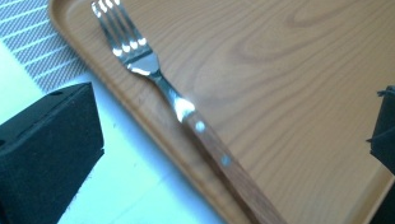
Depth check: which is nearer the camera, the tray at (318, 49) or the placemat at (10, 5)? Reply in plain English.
Looks like the placemat.
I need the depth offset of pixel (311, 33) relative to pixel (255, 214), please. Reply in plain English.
Roughly 0.08 m farther from the camera.
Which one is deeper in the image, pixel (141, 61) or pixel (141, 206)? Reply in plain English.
Pixel (141, 61), by depth.
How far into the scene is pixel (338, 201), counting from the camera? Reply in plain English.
I'd estimate 0.18 m.
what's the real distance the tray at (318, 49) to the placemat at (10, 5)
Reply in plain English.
I get 0.24 m.
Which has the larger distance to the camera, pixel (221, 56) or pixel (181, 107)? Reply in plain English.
Looks like pixel (221, 56).
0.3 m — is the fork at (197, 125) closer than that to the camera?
yes
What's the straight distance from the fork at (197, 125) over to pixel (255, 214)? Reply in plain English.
Estimated: 0.07 m.
